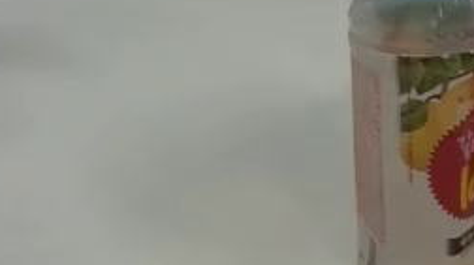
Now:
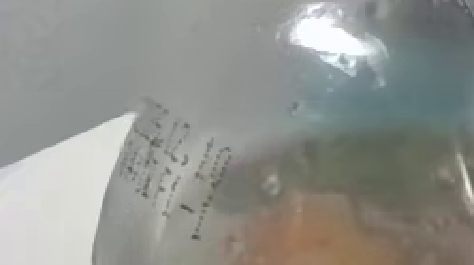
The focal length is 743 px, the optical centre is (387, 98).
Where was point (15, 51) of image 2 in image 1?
out of view
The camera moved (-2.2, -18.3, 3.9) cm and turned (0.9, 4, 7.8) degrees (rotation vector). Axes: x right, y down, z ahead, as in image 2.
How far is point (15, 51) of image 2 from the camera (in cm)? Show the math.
Match in image 1: out of view, so can't triangulate
Depth ~ 133.9 cm
